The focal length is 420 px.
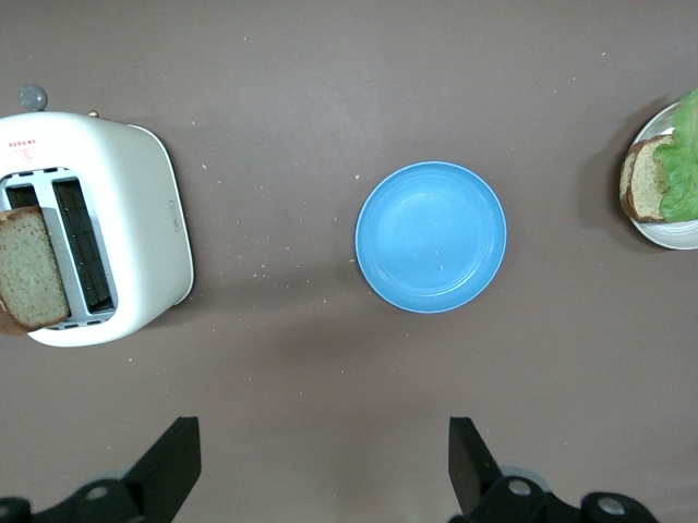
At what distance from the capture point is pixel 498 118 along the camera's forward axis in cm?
54.7

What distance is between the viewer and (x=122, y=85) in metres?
0.516

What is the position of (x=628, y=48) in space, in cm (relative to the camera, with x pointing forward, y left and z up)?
(53.8, -35.5, 27.9)

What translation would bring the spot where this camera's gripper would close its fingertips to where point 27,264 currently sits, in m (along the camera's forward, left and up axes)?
(0.200, 0.272, 0.064)

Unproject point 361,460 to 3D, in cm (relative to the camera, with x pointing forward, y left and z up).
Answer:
(63.4, -1.4, -29.3)

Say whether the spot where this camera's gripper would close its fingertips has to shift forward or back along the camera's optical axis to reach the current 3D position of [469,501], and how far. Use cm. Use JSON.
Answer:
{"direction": "back", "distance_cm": 4.4}

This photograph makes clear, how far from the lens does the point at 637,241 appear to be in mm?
589

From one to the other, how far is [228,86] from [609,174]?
0.514 metres

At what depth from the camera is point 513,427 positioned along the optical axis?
0.636m

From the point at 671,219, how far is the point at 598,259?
0.098m

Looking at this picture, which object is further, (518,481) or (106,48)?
(106,48)

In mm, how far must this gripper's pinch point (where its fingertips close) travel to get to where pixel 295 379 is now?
456

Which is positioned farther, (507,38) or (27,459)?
(27,459)

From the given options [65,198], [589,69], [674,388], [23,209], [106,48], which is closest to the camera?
[23,209]

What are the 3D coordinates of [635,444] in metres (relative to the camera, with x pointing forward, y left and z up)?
(0.652, -0.440, -0.278)

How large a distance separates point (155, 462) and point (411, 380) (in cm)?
52.6

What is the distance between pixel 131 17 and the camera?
1.646ft

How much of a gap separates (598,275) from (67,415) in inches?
30.78

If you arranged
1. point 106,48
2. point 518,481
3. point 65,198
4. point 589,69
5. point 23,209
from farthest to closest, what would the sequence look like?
point 589,69 → point 106,48 → point 65,198 → point 23,209 → point 518,481

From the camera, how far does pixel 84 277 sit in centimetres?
41.1

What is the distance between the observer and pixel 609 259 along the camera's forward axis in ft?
1.944

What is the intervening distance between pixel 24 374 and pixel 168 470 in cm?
61.4

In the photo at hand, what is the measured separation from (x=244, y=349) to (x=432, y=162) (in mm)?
357

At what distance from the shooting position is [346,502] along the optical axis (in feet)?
2.124

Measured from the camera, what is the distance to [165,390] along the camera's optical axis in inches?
23.52

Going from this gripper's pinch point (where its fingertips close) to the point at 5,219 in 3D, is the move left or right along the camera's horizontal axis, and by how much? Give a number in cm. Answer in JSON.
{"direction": "left", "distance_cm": 27.9}

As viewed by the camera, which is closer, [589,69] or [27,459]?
[589,69]
